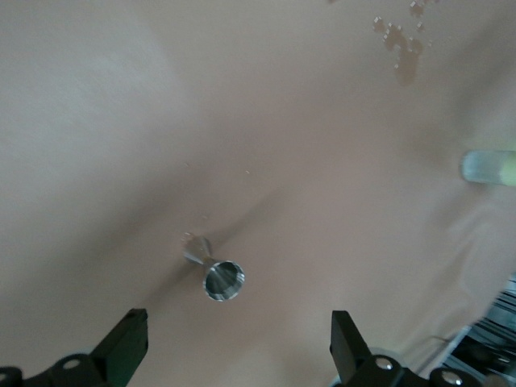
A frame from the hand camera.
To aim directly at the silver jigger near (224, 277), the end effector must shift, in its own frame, down.
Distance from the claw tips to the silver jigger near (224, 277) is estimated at 7.8 inches.
